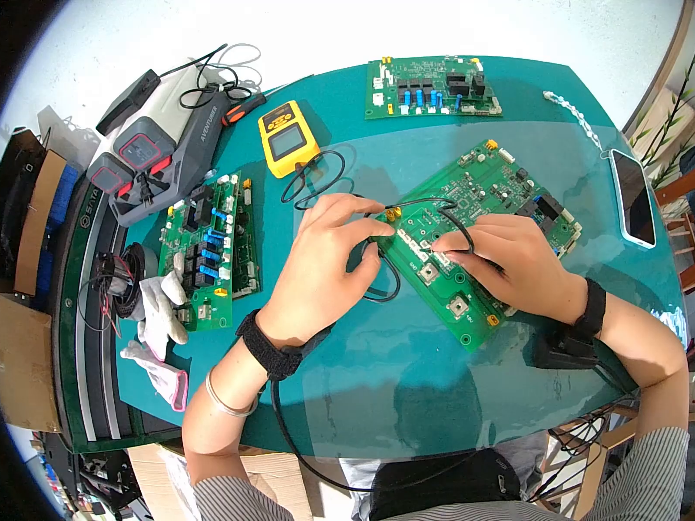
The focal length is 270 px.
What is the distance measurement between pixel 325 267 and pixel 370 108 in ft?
0.913

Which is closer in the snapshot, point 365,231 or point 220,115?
point 365,231

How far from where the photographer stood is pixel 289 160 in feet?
1.066

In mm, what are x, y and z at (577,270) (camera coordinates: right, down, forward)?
(258, 10, 218)

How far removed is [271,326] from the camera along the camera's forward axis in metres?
0.201

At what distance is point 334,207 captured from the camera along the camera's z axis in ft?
0.755

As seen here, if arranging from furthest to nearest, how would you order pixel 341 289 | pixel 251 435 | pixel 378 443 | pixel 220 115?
pixel 220 115, pixel 251 435, pixel 378 443, pixel 341 289

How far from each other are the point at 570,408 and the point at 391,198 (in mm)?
324

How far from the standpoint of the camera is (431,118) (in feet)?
1.051

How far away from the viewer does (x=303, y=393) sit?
0.851 ft

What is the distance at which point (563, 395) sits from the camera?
0.184 meters

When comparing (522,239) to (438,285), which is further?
(438,285)

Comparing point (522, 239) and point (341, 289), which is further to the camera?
point (341, 289)

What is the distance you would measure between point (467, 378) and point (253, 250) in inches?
11.31

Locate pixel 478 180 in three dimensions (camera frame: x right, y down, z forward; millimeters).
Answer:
(150, -96, 275)

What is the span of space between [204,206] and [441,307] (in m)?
0.317

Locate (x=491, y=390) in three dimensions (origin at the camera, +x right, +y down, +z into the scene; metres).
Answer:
(0.138, 0.129, 0.211)

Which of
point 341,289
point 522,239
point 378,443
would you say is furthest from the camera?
point 378,443

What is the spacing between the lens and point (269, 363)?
19.0 cm

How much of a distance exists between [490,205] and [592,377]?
0.236 m

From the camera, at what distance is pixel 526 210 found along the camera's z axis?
0.223 meters

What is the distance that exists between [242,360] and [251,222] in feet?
0.637

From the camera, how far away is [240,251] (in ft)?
1.040
